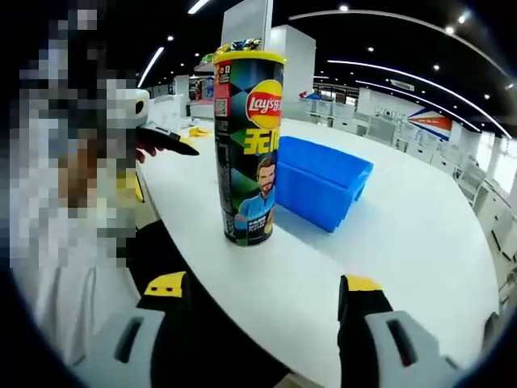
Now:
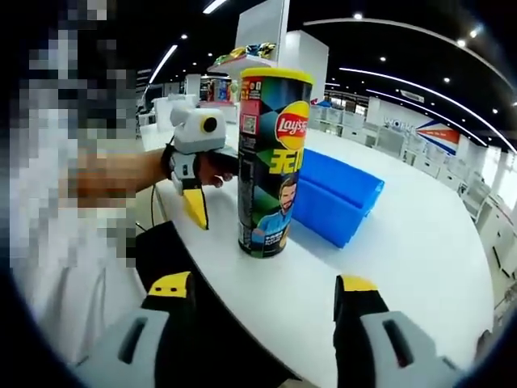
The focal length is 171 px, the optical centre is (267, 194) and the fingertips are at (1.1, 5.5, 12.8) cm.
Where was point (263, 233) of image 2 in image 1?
[245, 218]
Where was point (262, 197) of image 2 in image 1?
[239, 180]
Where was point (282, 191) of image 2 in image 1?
[259, 172]
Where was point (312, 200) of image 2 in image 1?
[296, 184]
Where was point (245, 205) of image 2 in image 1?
[225, 191]
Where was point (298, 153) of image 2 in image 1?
[273, 132]
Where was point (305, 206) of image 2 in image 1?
[290, 191]
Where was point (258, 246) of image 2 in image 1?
[242, 233]
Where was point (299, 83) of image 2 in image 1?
[269, 63]
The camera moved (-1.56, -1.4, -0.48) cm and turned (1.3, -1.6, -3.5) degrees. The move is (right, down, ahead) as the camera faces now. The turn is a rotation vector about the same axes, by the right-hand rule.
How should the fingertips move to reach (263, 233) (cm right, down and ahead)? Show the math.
In image 1: (245, 218)
Lens distortion: small
Without the rotation = (245, 218) rotated by (-1.3, 1.6, 3.5) degrees = (248, 221)
Shift in x = 248 − 263 = -15 px
Pixels from centre = 248 − 267 = -19 px
Depth = (focal length × move right − pixels from centre × move ahead) ÷ shift = (171 × (-1.56) − (-19) × (-0.48)) ÷ (-15) = (-266.76 − 9.12) ÷ (-15) = -275.88 ÷ (-15) = 18.4 cm
Right of the camera = (x − centre x) × depth ÷ focal length = (263 − 267) × 18.4 ÷ 171 = -0.4 cm
Down from the camera = (y − centre y) × depth ÷ focal length = (233 − 194) × 18.4 ÷ 171 = 4.2 cm
From the fingertips = (right, down, depth) − fingertips = (-0.4, 4.2, 18.4) − (1.1, 5.5, 12.8) = (-1.5, -1.3, 5.6) cm
Between the fingers? no
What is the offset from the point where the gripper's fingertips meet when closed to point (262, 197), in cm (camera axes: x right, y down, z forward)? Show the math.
In image 1: (239, 180)
Lens distortion: small
Without the rotation = (239, 180) rotated by (-1.3, 1.6, 3.5) degrees = (245, 182)
Shift in x = 245 − 262 = -17 px
Pixels from centre = 245 − 267 = -22 px
Depth = (focal length × move right − pixels from centre × move ahead) ÷ shift = (171 × (-1.56) − (-22) × (-0.48)) ÷ (-17) = (-266.76 − 10.56) ÷ (-17) = -277.32 ÷ (-17) = 16.3 cm
Right of the camera = (x − centre x) × depth ÷ focal length = (262 − 267) × 16.3 ÷ 171 = -0.5 cm
Down from the camera = (y − centre y) × depth ÷ focal length = (197 − 194) × 16.3 ÷ 171 = 0.3 cm
From the fingertips = (right, down, depth) − fingertips = (-0.5, 0.3, 16.3) − (1.1, 5.5, 12.8) = (-1.6, -5.2, 3.5) cm
Between the fingers? no
